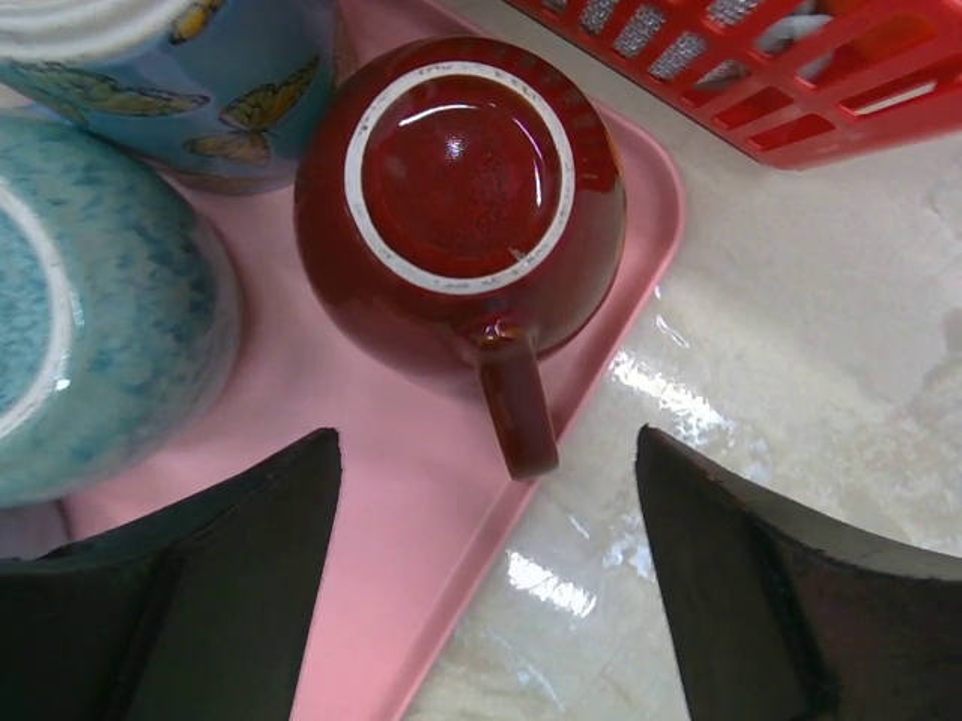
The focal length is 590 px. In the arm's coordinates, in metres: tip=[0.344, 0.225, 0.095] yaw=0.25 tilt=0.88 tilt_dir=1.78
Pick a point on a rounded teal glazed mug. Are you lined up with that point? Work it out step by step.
Rounded teal glazed mug: pixel (122, 304)
Going straight down, the gripper lands at: (478, 416)
Error right in the picture ≈ -0.087 m
Error up in the picture ≈ 0.034 m
Picture right, in the arm's axes = (cos(yaw), sin(yaw)) = (cos(0.25), sin(0.25)) = (0.969, 0.247)
Picture up, in the arm's axes = (-sin(yaw), cos(yaw)) = (-0.247, 0.969)
Move = error right · picture right + error up · picture up = -0.087 · (0.969, 0.247) + 0.034 · (-0.247, 0.969) = (-0.093, 0.011) m
New position = tip + move = (0.344, 0.225) + (-0.093, 0.011) = (0.251, 0.236) m
Length of the move = √((-0.093)² + 0.011²) = 0.094 m
Lined up (within 0.02 m)? 0.094 ≥ 0.02, so no
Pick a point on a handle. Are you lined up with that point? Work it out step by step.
Handle: pixel (505, 361)
Going straight down, the gripper lands at: (478, 416)
Error right in the picture ≈ 0.005 m
Error up in the picture ≈ 0.020 m
Picture right, in the arm's axes = (cos(yaw), sin(yaw)) = (cos(0.25), sin(0.25)) = (0.969, 0.247)
Picture up, in the arm's axes = (-sin(yaw), cos(yaw)) = (-0.247, 0.969)
Move = error right · picture right + error up · picture up = 0.005 · (0.969, 0.247) + 0.020 · (-0.247, 0.969) = (0.000, 0.021) m
New position = tip + move = (0.344, 0.225) + (0.000, 0.021) = (0.344, 0.246) m
Length of the move = √(0.000² + 0.021²) = 0.021 m
Lined up (within 0.02 m)? 0.021 ≥ 0.02, so no
